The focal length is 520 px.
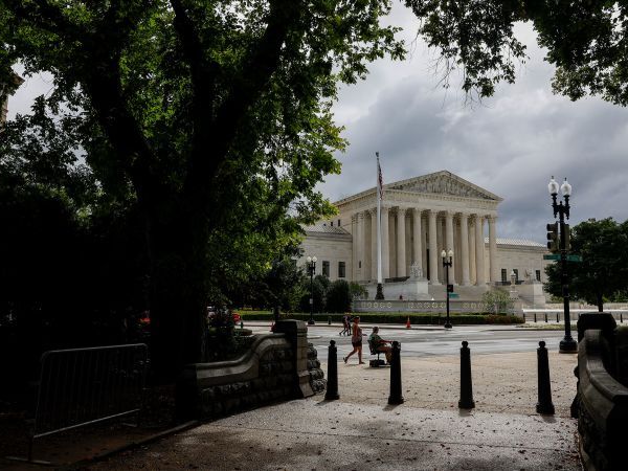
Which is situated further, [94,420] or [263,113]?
[263,113]

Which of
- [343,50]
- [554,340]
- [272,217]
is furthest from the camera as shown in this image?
[554,340]

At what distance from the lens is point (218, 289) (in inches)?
499

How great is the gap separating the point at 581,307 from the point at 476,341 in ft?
170

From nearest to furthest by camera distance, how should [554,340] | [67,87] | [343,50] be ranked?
[67,87]
[343,50]
[554,340]

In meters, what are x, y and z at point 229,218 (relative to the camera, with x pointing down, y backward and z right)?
(-0.41, -12.28, -1.99)

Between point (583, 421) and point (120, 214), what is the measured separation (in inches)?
435

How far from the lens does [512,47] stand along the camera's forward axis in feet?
33.1

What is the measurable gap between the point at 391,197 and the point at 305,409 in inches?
2820

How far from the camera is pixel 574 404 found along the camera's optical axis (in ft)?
24.8

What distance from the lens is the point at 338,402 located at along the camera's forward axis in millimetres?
9156

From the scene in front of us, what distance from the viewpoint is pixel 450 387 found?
34.8 ft

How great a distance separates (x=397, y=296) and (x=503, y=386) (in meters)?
59.1

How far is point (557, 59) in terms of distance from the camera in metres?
10.4

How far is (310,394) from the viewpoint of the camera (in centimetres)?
975

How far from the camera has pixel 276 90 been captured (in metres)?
11.8

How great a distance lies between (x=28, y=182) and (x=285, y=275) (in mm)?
30880

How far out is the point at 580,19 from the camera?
9.59m

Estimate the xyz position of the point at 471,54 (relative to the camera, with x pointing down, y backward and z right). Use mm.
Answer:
(-3637, -10339, 3175)

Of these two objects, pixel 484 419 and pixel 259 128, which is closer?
pixel 484 419

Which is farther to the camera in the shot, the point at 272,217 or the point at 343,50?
the point at 272,217

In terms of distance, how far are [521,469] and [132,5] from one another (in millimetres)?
10423

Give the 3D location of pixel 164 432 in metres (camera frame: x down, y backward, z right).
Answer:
(2.58, -6.81, -1.95)
